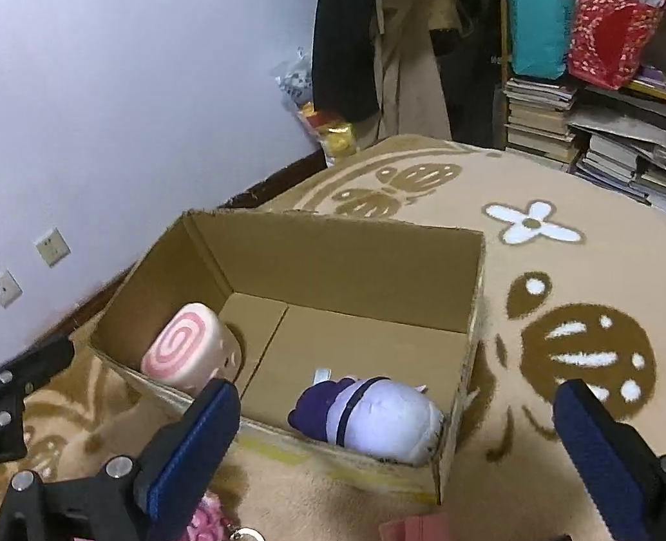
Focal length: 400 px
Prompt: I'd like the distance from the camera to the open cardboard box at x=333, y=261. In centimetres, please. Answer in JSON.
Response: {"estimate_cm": 29.6}

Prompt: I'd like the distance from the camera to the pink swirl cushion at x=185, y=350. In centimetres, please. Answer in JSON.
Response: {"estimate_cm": 28.6}

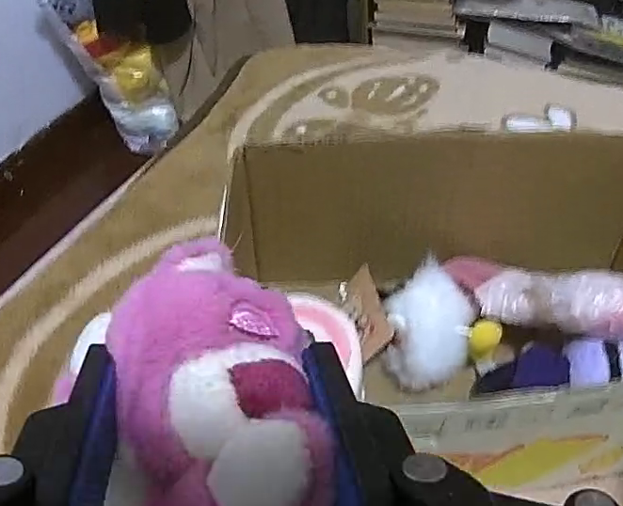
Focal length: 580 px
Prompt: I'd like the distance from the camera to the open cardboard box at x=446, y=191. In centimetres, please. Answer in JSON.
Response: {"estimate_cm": 30.6}

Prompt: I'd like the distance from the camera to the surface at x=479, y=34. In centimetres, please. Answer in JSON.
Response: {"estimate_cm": 115.9}

